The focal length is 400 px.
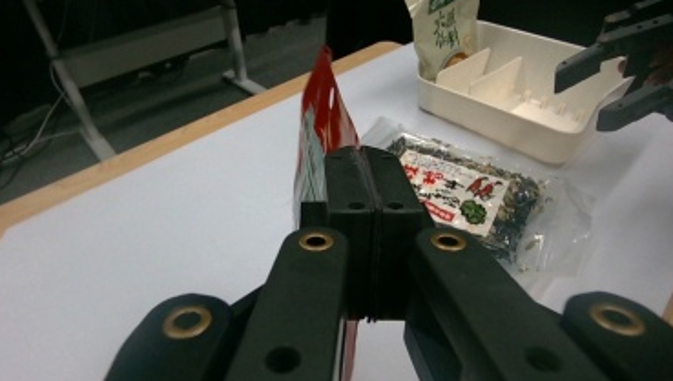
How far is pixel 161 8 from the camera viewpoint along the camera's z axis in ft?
6.765

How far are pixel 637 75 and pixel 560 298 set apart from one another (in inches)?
7.95

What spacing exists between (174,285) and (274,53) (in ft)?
7.548

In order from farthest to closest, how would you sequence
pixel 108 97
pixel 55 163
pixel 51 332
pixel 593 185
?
pixel 108 97, pixel 55 163, pixel 593 185, pixel 51 332

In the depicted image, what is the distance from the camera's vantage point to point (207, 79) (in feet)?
7.132

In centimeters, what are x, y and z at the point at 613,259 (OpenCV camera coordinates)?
(25.8, 6.5, 36.7)

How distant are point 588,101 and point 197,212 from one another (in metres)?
0.506

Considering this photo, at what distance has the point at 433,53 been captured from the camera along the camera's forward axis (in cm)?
53.5

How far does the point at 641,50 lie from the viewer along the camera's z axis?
12.30 inches

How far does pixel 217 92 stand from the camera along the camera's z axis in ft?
6.769

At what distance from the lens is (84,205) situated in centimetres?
42.8

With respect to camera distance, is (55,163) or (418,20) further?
(55,163)

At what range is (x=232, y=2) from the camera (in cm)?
182.8

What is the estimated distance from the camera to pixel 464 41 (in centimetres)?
56.7

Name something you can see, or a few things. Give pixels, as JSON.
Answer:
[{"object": "red packet", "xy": [323, 117]}]

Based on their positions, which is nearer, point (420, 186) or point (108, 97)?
point (420, 186)

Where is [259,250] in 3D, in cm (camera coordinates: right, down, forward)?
(-7.3, 5.8, 37.8)

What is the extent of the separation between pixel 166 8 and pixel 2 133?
99.0 cm
